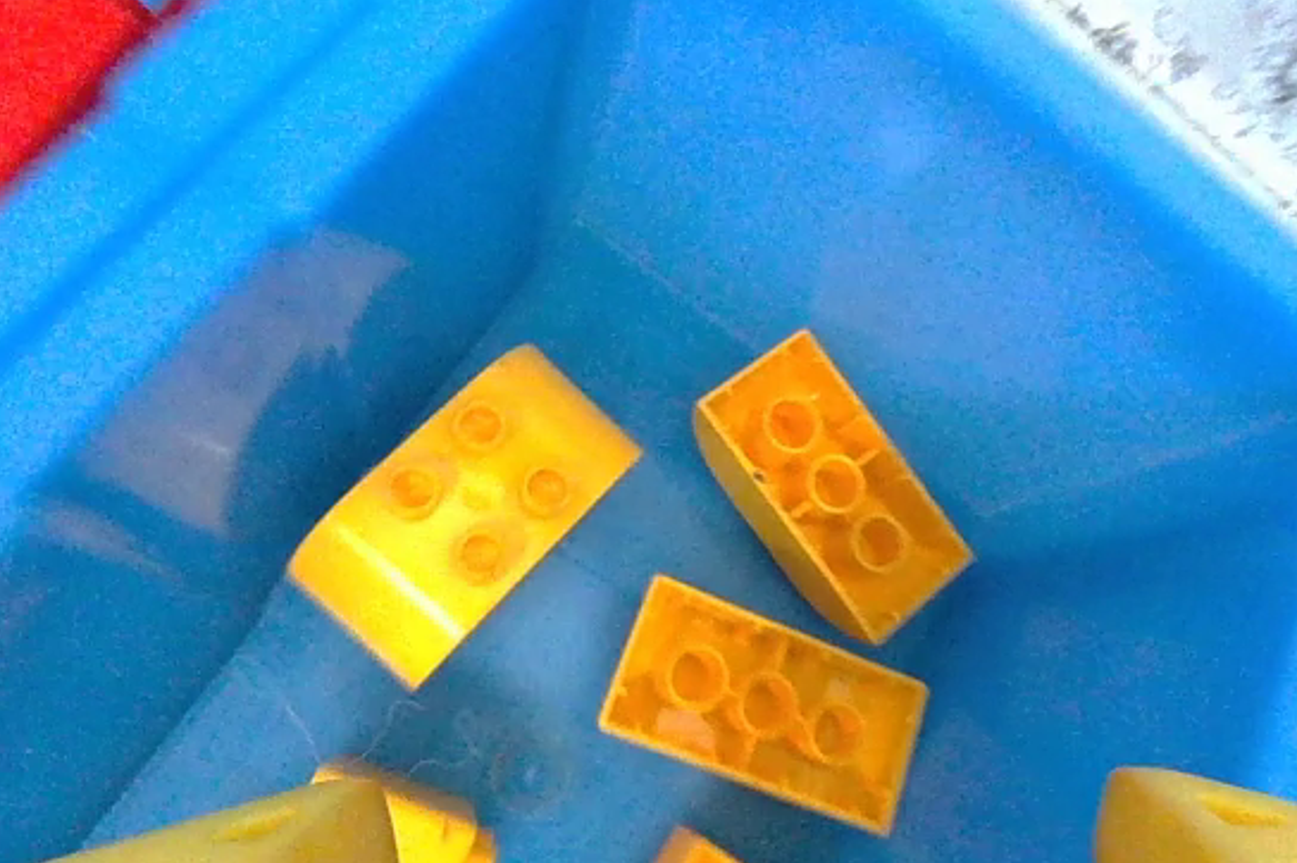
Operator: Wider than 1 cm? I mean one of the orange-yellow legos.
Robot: Yes
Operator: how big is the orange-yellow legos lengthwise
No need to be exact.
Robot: 6 cm
